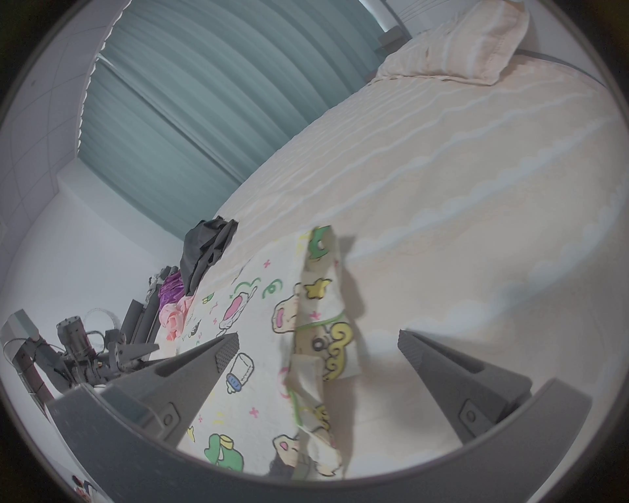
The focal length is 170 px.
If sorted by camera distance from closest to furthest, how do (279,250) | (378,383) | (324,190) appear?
1. (378,383)
2. (279,250)
3. (324,190)

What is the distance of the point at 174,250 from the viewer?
2.047 m

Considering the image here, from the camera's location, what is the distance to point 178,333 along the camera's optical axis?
0.381 meters

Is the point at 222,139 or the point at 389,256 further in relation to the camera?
the point at 222,139

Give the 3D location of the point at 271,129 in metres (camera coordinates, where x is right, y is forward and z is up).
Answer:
(-0.349, 1.182, 1.004)

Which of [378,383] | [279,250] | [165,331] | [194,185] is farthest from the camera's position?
[194,185]

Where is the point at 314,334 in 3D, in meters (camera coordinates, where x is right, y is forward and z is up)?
(0.001, 0.107, -0.055)

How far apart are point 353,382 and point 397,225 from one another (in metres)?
0.123

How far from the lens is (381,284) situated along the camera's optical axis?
0.117m

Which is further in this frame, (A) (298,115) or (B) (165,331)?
(A) (298,115)

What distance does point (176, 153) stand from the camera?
1.243m

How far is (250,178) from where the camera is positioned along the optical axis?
1.106 meters

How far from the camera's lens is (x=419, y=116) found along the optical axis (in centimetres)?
19.7

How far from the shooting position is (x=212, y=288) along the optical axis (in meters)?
0.357

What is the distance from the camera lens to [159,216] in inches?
71.45

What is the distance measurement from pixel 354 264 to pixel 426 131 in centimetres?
20.7

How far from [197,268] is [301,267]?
0.508m

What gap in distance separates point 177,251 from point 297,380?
2823 mm

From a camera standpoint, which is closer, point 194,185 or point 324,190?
point 324,190

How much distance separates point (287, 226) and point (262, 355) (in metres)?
0.194

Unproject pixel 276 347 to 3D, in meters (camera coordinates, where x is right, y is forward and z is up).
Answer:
(-0.025, 0.103, -0.064)

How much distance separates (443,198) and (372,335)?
121 millimetres

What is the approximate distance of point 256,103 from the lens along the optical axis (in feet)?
3.327
